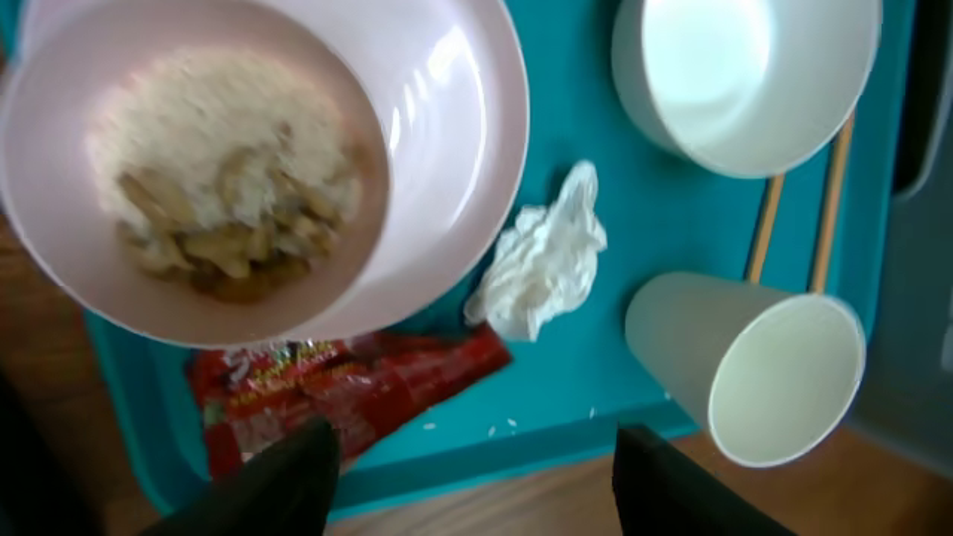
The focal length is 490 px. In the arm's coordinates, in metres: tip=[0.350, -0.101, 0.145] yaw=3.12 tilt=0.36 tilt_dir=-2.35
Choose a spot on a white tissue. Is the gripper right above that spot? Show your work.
White tissue: at (544, 255)
Going straight down, the gripper lands at: (403, 285)
Error right in the image ≈ 0.067 m
Error up in the image ≈ 0.012 m
Image right, in the arm's axes = (cos(yaw), sin(yaw)) = (cos(3.12), sin(3.12)) = (-1.000, 0.022)
Image up, in the arm's axes = (-sin(yaw), cos(yaw)) = (-0.022, -1.000)
Move = error right × image right + error up × image up = 0.067 × (-1.000, 0.022) + 0.012 × (-0.022, -1.000) = (-0.067, -0.011) m
Target = tip + move = (0.350, -0.101) + (-0.067, -0.011) = (0.283, -0.112) m
Length of the move = √((-0.067)² + (-0.011)²) = 0.068 m
Lined up (within 0.02 m)? 0.068 ≥ 0.02, so no
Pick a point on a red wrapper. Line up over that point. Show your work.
Red wrapper: at (358, 390)
Going straight down, the gripper lands at: (403, 285)
Error right in the image ≈ -0.022 m
Error up in the image ≈ -0.046 m
Image right, in the arm's axes = (cos(yaw), sin(yaw)) = (cos(3.12), sin(3.12)) = (-1.000, 0.022)
Image up, in the arm's axes = (-sin(yaw), cos(yaw)) = (-0.022, -1.000)
Move = error right × image right + error up × image up = -0.022 × (-1.000, 0.022) + (-0.046) × (-0.022, -1.000) = (0.023, 0.046) m
Target = tip + move = (0.350, -0.101) + (0.023, 0.046) = (0.373, -0.055) m
Length of the move = √(0.023² + 0.046²) = 0.051 m
Lined up before moving (within 0.02 m)? 0.051 ≥ 0.02, so no
